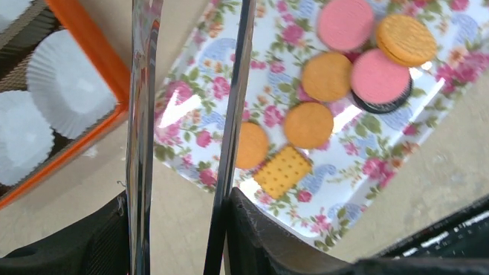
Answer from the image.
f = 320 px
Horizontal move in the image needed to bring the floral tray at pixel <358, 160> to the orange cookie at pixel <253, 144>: left.
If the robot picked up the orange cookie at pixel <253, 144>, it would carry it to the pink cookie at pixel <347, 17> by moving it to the right in the frame.
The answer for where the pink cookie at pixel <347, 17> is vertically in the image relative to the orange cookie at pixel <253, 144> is up.
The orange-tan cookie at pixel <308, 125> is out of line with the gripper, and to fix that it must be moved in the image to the left.
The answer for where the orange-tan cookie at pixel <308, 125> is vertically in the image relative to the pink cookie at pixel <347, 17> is down.
